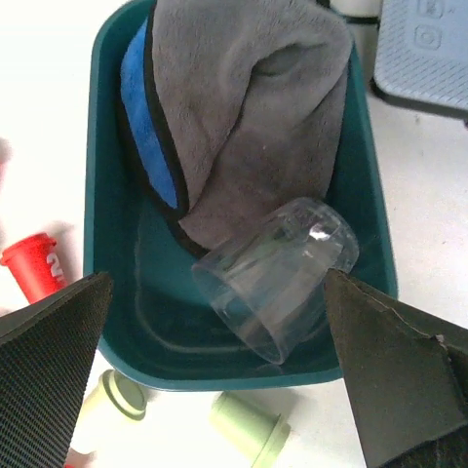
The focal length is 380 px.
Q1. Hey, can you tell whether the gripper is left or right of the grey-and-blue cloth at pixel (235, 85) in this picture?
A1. Left.

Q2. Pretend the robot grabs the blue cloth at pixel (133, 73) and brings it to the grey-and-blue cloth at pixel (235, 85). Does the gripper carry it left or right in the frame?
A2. Right.

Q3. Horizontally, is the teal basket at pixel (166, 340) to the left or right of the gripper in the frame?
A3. Left.

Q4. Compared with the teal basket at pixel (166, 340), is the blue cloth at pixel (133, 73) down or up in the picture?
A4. Up.

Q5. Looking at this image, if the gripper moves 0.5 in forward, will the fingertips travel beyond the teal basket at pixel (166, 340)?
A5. No.

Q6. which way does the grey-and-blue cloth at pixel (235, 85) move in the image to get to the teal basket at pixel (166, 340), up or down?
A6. Down.

